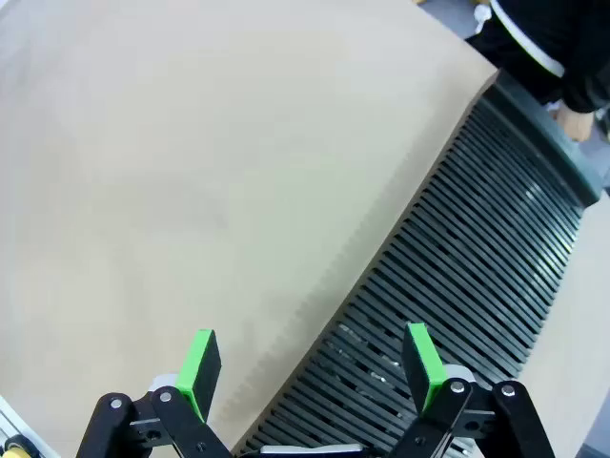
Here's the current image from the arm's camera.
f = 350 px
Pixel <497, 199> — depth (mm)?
264 millimetres
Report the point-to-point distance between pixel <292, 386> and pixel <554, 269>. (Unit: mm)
254 millimetres
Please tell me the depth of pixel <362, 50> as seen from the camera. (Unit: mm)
293 millimetres
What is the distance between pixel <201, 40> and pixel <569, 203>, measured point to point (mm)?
394 millimetres
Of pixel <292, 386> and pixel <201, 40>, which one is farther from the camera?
pixel <201, 40>
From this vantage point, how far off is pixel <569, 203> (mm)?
278 millimetres
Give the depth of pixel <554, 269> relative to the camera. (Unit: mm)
260 millimetres
